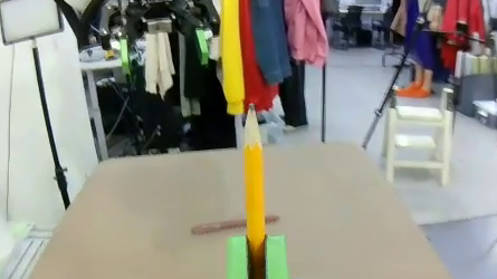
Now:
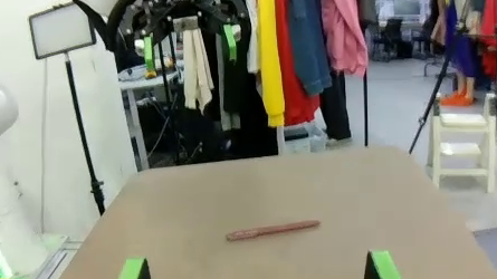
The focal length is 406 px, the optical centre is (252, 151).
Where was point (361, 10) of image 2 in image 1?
[323, 1]
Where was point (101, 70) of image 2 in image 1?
[62, 52]
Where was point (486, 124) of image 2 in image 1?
[442, 118]
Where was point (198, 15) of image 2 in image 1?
[172, 18]
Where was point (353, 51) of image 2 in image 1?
[313, 42]
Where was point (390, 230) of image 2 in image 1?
[346, 226]
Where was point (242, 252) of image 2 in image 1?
[207, 245]
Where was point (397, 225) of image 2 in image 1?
[352, 222]
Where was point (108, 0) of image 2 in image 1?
out of view
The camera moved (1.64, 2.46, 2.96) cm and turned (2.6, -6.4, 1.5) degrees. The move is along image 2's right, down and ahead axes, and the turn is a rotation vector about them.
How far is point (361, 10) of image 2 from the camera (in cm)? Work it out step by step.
In image 1: (323, 1)
Lens distortion: too large to triangulate
Estimated depth ≈ 201.1 cm
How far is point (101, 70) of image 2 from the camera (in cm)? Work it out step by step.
In image 1: (62, 52)
Lens distortion: too large to triangulate
Estimated depth ≈ 207.3 cm
